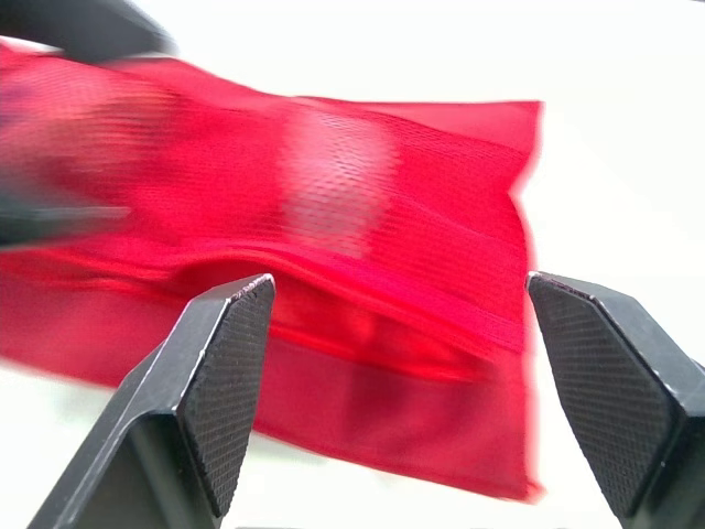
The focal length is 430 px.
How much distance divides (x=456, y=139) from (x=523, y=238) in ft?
0.175

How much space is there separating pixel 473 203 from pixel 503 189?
0.020 meters

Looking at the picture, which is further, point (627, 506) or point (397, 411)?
point (397, 411)

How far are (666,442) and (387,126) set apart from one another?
5.97 inches

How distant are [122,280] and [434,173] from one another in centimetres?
11.8

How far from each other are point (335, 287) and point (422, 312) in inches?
1.02

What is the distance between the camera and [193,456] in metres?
0.061

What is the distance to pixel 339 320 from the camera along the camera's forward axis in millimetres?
132

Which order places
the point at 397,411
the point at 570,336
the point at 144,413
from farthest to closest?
the point at 397,411 → the point at 570,336 → the point at 144,413

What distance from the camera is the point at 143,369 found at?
63 millimetres

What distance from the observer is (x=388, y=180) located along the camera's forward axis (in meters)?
0.157

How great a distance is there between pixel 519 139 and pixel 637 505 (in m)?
0.165

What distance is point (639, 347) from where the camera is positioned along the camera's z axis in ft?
0.212

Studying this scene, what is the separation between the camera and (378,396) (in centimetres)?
12.8

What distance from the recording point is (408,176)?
16.3 centimetres

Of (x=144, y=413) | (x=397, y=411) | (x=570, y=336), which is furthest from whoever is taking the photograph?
(x=397, y=411)

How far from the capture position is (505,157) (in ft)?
0.608

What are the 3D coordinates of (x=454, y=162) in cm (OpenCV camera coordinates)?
(4.1, -4.1, 17.6)

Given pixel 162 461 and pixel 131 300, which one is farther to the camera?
pixel 131 300

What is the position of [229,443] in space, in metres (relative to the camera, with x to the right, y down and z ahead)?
(-0.021, 0.030, 0.071)

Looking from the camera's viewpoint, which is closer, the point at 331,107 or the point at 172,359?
the point at 172,359

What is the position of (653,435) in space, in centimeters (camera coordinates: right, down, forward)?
(4.3, 2.5, 6.1)

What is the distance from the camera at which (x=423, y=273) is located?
0.444 feet
